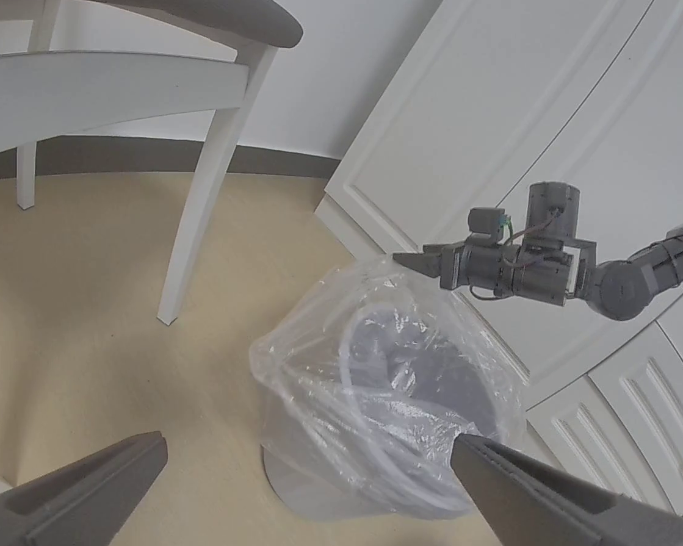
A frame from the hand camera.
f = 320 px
Where along the depth axis is the surface at (400, 334), counting from the camera?
(1) 77.1 centimetres (2) 323.2 centimetres (3) 157.9 centimetres (4) 37.7 centimetres
(4)
What is the distance between the camera and the surface at (157, 82)?
(1) 26.7 centimetres (2) 86.3 centimetres (3) 14.9 centimetres (4) 48.0 centimetres
(3)
Less than 20 centimetres from the camera: is that where the surface at (554, 167) is?
(1) No (2) Yes
(1)
What is the direct line distance between the surface at (184, 525) and the surface at (395, 40)?
(1) 68.3 centimetres (2) 127.1 centimetres
(2)
Okay, the surface at (359, 44) versus the surface at (25, 410): which one's closer to the camera?
(1) the surface at (25, 410) (2) the surface at (359, 44)
(1)
Check whether the distance from the camera to the surface at (395, 40) exceeds 60 centimetres.
(1) No (2) Yes
(2)
